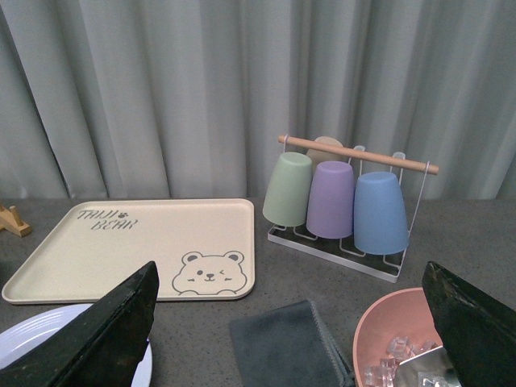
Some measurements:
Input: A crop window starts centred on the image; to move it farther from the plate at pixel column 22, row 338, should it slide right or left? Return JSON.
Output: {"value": "right"}
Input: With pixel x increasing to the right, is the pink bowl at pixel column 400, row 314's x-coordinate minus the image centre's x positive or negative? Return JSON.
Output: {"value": "positive"}
